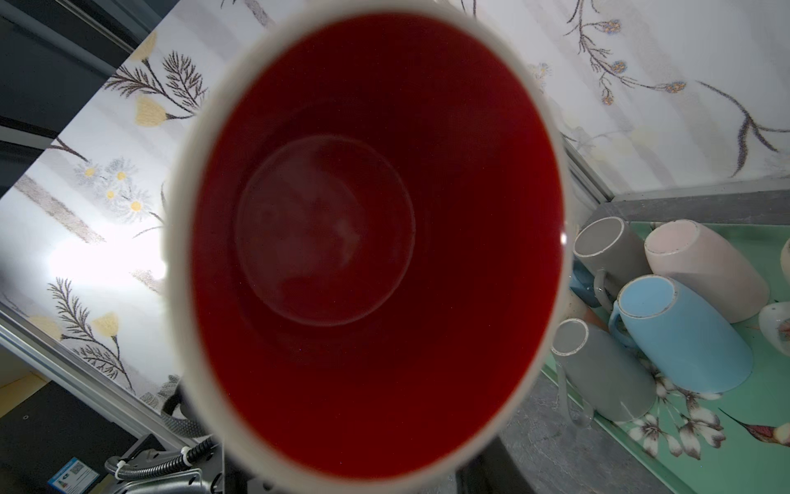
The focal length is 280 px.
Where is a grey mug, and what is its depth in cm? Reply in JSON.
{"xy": [615, 385], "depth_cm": 32.9}
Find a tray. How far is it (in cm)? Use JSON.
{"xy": [695, 476], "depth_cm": 26.5}
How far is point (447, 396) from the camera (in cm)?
7.3
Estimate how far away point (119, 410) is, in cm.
55.9
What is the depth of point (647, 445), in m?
0.310
